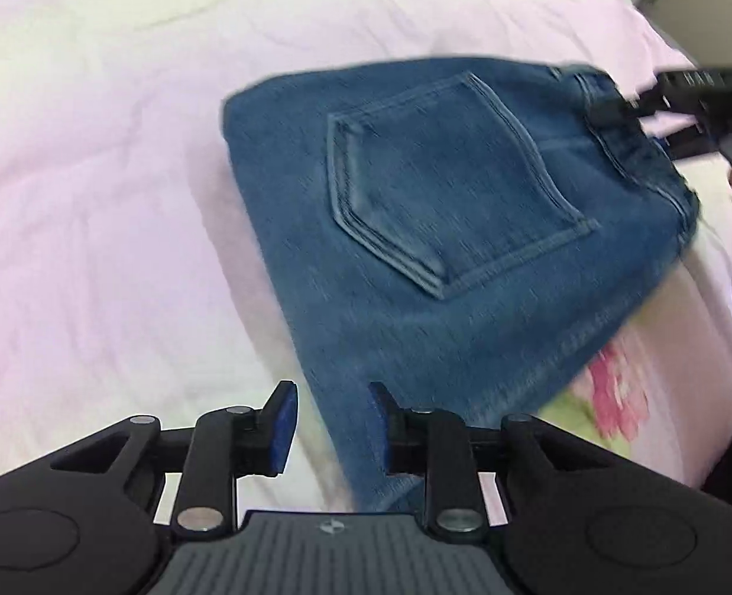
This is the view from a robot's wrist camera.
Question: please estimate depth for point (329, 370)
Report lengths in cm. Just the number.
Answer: 21.2

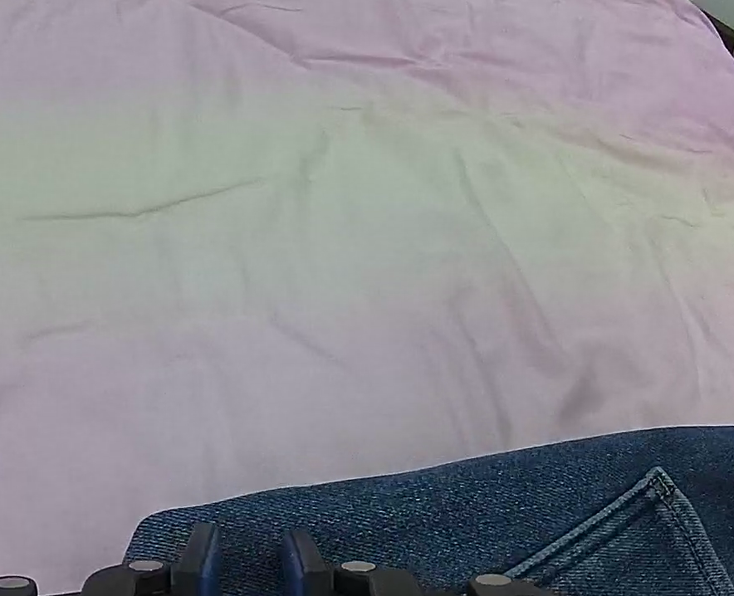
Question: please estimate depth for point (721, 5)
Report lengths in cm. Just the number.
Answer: 121.3

